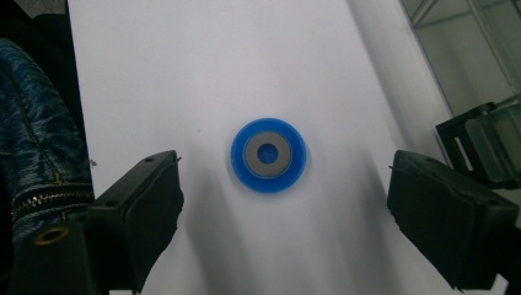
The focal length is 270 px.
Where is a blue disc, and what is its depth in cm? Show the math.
Position in the image: (268, 148)
Opposite edges: (231, 155), (305, 155)
Apparent span = 305 − 231 = 74 px
Real span ≈ 2.8 cm
Depth = focal length × real span ÷ apparent span = 270 × 2.8 ÷ 74 = 10.2 cm
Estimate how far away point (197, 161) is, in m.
0.109
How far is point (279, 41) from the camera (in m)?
0.118
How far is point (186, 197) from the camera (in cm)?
10.7
